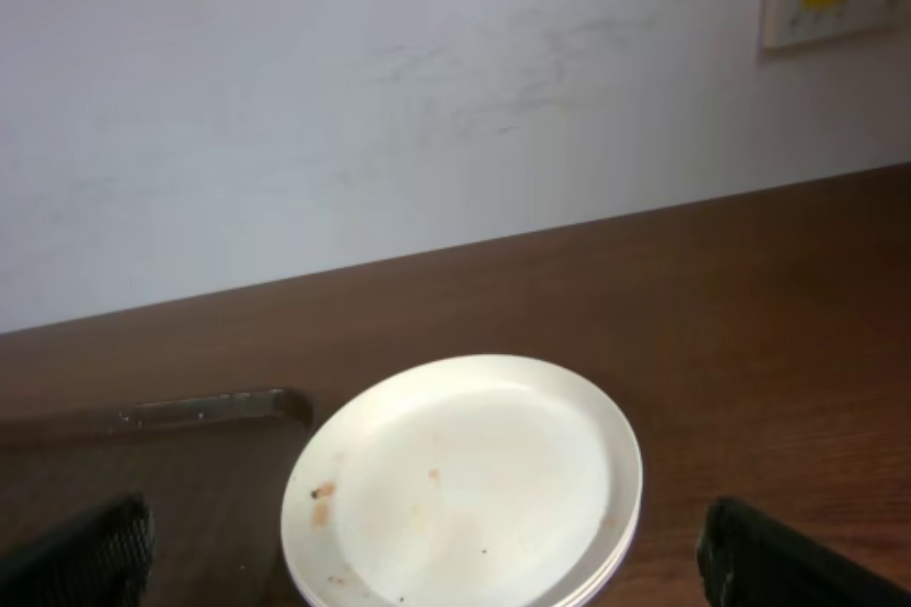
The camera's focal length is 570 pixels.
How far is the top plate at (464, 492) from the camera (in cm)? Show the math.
True size ≈ 18.5 cm
Edges: (285, 492), (641, 492)
Size in the image = 641 - 285 = 356 px
Depth = focal length · true size / size in the image = 570 · 18.5 / 356 = 29.6 cm
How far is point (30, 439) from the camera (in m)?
0.451
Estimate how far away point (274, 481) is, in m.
0.356
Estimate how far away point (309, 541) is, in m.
0.289
